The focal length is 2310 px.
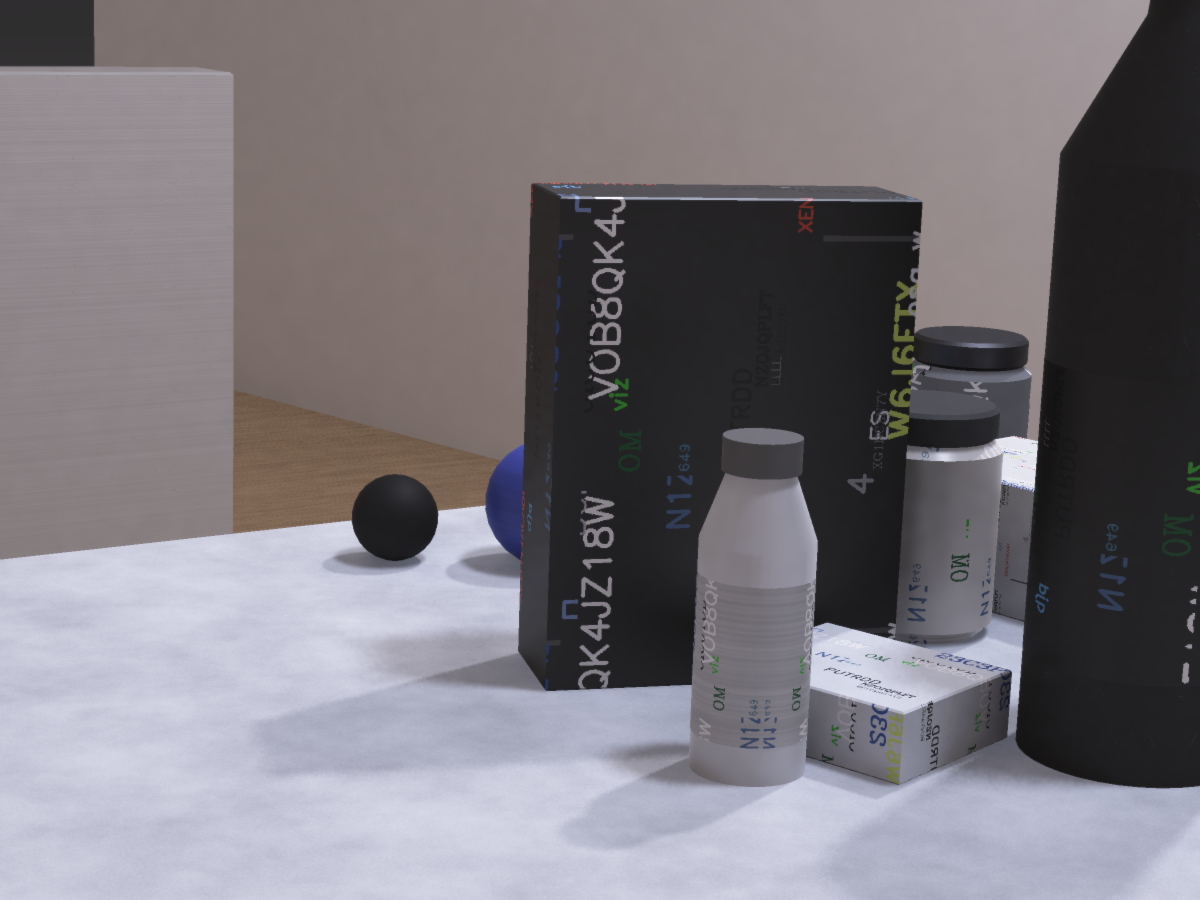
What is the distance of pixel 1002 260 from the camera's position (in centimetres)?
395.4

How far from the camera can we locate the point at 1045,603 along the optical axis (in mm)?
882

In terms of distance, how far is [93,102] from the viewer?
3.152m

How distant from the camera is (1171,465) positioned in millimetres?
844

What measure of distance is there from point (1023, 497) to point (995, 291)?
2952 mm

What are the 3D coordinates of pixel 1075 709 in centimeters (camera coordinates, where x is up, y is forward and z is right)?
(-9.8, 87.5, 18.0)

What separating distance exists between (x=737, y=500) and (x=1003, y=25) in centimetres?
320.1

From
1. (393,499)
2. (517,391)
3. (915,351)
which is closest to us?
(393,499)

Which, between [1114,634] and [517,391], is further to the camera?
[517,391]

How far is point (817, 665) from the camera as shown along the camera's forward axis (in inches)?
35.83

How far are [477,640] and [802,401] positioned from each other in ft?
0.612

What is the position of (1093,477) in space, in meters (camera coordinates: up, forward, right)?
(-0.010, 0.856, 0.183)

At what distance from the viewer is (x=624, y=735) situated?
2.978ft

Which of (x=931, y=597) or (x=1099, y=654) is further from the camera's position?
(x=931, y=597)

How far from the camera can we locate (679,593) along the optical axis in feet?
3.159

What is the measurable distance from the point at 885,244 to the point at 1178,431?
16.4 centimetres

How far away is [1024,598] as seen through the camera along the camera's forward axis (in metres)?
1.082
